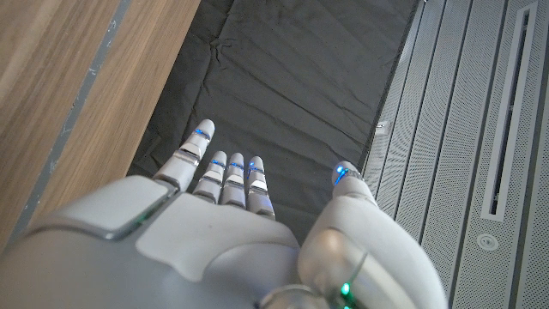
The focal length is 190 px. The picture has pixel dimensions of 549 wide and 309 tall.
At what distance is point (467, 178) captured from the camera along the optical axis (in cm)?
112.4

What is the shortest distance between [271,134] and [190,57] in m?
0.349

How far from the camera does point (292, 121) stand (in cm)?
75.8

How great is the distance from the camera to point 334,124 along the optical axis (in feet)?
2.750

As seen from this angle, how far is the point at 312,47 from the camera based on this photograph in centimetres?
77.5

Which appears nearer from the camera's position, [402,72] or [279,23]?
[279,23]

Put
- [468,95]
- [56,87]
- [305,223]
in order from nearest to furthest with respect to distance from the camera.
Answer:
[56,87] → [305,223] → [468,95]

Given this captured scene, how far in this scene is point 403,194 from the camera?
1443 mm

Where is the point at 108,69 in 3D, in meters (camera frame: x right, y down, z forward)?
(-0.222, -0.114, 0.260)

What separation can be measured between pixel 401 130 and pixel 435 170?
1.485 feet

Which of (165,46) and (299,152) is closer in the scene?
(165,46)

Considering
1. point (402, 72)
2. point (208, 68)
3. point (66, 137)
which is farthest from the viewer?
point (402, 72)

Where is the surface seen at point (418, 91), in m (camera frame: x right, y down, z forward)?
(1.248, -0.530, 1.609)

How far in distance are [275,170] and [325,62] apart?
18.63 inches

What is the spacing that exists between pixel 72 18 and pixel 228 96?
46.7 centimetres

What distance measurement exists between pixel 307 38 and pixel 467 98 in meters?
1.261

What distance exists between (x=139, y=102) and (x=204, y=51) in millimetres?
307

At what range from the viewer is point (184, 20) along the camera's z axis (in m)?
0.455

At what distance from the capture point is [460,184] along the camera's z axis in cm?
114.7

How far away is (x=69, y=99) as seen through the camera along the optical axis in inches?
8.45

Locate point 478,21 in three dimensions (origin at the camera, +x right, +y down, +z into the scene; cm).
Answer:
(148.3, -91.3, 136.1)

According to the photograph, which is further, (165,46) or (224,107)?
(224,107)

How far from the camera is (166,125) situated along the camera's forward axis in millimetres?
566
